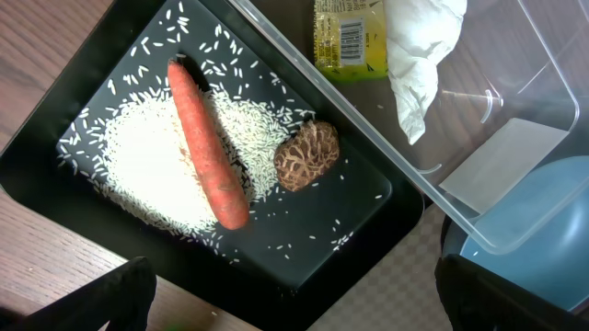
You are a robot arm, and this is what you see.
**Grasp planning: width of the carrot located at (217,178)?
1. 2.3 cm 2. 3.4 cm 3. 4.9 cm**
1

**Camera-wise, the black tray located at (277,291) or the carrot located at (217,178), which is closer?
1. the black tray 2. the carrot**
2

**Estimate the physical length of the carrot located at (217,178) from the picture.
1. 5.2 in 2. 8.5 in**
1

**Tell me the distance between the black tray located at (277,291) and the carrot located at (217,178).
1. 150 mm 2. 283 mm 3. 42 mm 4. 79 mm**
1

